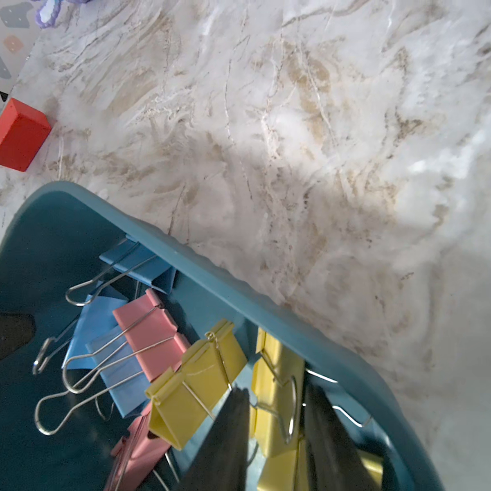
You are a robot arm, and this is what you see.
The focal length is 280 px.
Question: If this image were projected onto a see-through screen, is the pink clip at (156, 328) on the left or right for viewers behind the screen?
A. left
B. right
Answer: B. right

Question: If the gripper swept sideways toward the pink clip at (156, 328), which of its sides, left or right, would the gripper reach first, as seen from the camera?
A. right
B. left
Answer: A. right

